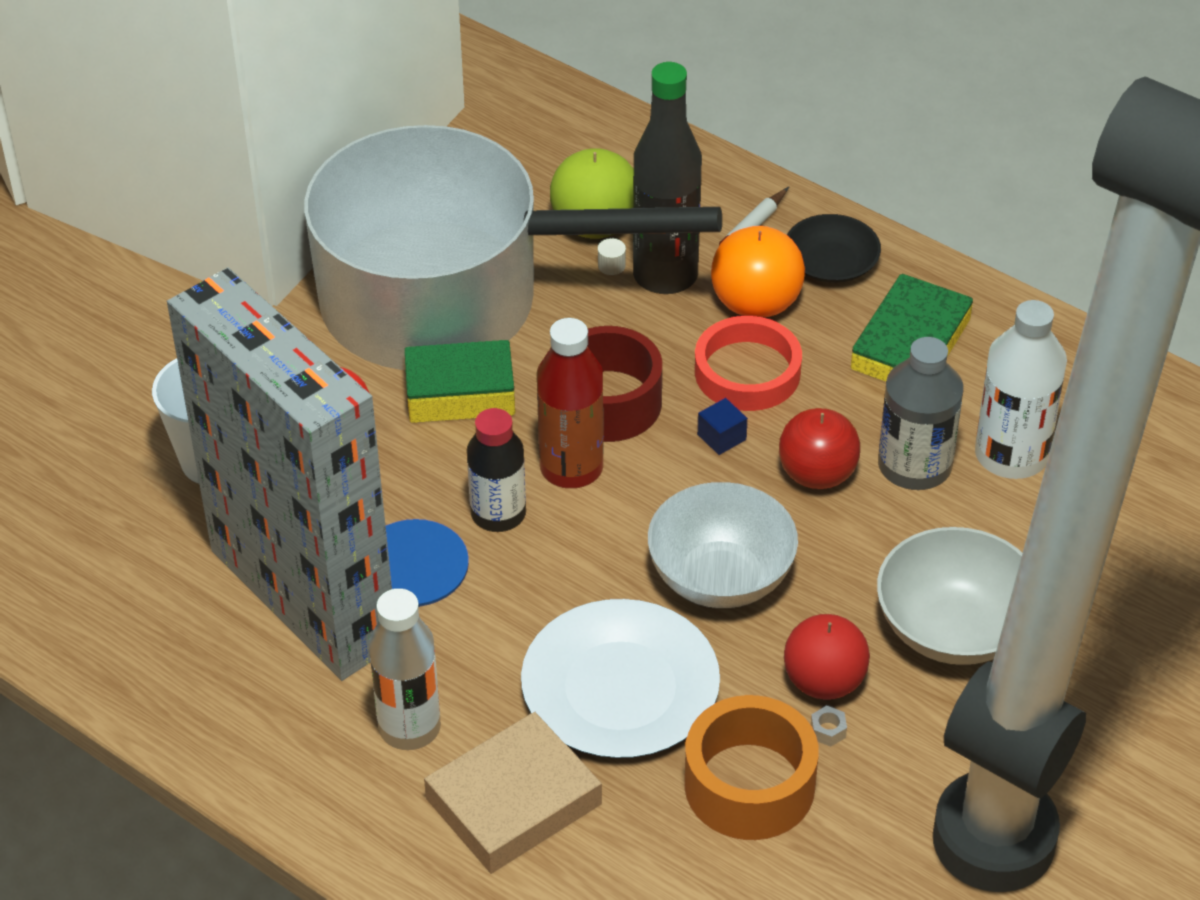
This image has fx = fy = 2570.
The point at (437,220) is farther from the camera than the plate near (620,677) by 0.36 m.
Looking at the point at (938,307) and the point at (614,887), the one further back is the point at (938,307).
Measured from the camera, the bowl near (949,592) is 2.08 m away.
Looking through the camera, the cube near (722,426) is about 2.17 m away.
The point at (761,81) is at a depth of 3.65 m.
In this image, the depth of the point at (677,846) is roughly 1.92 m.
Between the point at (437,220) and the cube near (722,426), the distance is 0.38 m.
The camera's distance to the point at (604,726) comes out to 1.99 m.
